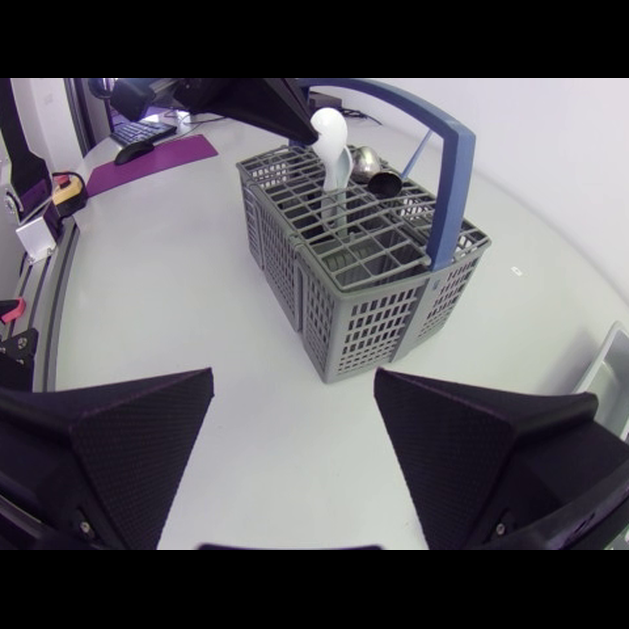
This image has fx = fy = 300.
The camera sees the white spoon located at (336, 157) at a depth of 188 mm.
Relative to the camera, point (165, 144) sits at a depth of 688 mm.
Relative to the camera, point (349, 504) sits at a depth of 191 mm.
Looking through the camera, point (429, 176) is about 556 mm away.
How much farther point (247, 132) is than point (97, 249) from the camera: 354 mm.
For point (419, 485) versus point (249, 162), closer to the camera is point (419, 485).
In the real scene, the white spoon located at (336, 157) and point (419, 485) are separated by 197 mm, point to point.
